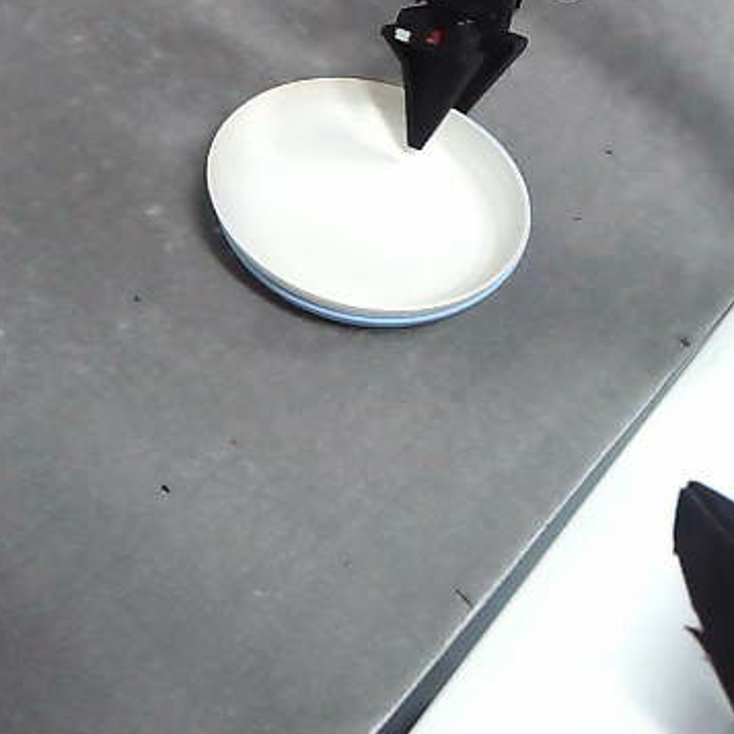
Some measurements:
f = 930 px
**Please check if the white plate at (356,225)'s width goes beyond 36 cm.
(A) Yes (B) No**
B

